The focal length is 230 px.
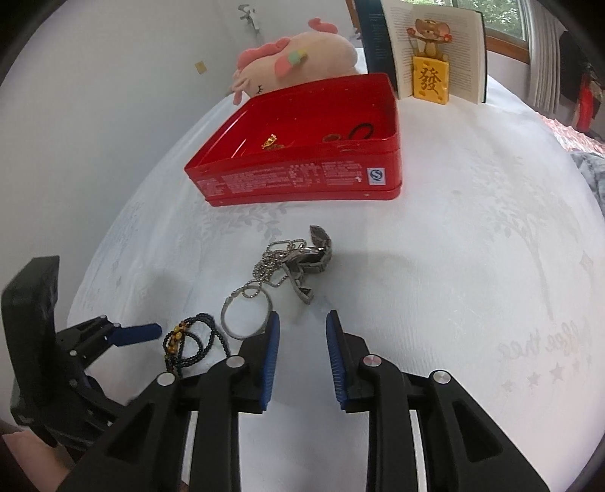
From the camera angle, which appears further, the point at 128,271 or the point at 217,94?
the point at 217,94

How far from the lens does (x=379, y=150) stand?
0.17 metres

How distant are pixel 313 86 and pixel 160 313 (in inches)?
16.04

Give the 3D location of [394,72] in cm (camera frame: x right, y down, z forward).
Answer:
(17.6, -35.0, 30.8)

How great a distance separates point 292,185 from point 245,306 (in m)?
0.13

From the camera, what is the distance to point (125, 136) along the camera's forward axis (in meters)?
0.84

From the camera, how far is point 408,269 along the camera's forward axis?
168mm

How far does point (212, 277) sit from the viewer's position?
0.23 m

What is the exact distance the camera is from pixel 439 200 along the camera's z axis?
19.1 cm

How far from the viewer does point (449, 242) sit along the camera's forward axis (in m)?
0.17

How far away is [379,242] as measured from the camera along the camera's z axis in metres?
0.19

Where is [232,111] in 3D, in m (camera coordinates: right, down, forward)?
(-0.199, -0.426, 0.554)

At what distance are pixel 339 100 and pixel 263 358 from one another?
1.304ft

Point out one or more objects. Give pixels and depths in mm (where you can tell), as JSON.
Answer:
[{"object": "watch", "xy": [306, 257], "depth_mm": 182}, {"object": "pink plush toy", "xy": [299, 64], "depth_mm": 363}, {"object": "gold charm", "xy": [269, 142], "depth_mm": 343}, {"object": "open book", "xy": [467, 62]}, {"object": "red tin", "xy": [303, 182], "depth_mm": 222}, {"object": "brown ring", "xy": [331, 138]}]

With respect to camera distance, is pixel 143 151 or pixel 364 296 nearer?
pixel 364 296

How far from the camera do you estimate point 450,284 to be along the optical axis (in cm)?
14.9

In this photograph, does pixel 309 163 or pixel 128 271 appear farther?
pixel 128 271

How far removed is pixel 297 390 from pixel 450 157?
0.947ft
